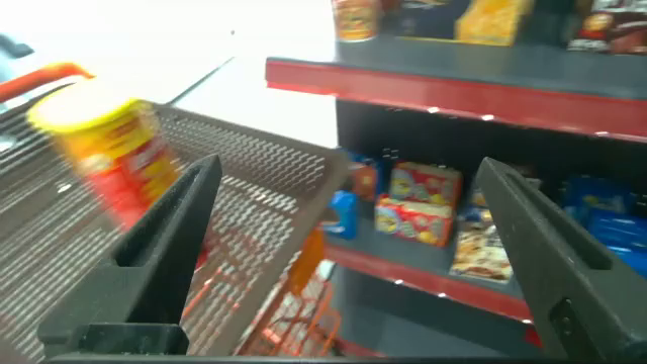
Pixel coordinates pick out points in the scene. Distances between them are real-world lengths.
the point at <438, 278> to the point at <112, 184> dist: 25.0 inches
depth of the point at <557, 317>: 3.4 inches
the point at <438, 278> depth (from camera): 27.9 inches
